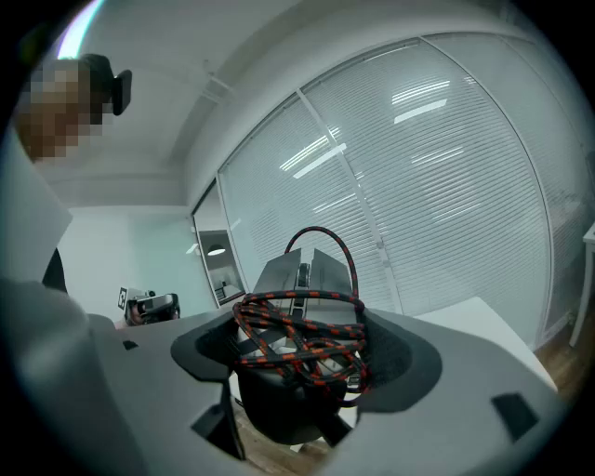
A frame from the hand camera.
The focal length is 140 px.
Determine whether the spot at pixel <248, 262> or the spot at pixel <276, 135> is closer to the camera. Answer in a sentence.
It looks like the spot at pixel <276, 135> is nearer.
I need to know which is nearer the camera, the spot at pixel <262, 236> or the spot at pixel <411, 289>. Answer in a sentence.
It's the spot at pixel <411, 289>.
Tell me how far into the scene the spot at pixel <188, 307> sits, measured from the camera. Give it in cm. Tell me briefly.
Maybe 153.9 centimeters.
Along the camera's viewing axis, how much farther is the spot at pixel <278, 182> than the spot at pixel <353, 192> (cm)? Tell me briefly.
Roughly 26.4 centimeters farther from the camera.
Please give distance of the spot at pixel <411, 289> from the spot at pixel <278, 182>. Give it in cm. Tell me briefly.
111.1 centimeters
